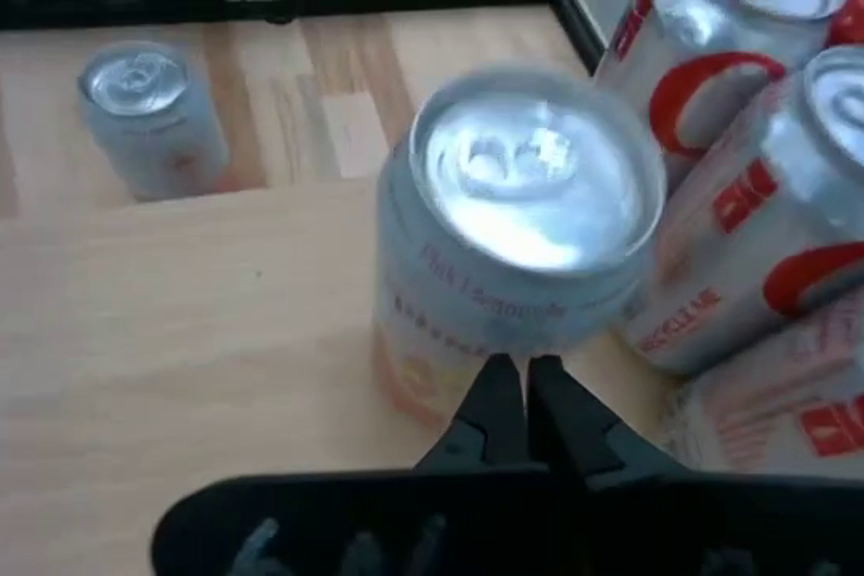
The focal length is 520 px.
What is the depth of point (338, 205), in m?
0.23
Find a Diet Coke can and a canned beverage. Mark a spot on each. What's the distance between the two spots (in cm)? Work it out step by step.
Diet Coke can: at (845, 400), depth ≈ 12.2 cm
Canned beverage: at (522, 183), depth ≈ 10.9 cm
Gap in the image plane ≈ 9.2 cm
Depth gap = 12.2 - 10.9 = 1.3 cm
Straight-line distance = sqrt(gap in the image plane^2 + depth gap^2) = sqrt(9.2^2 + 1.3^2) = 9.3 cm
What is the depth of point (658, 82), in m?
0.17
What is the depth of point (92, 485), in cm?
16.8
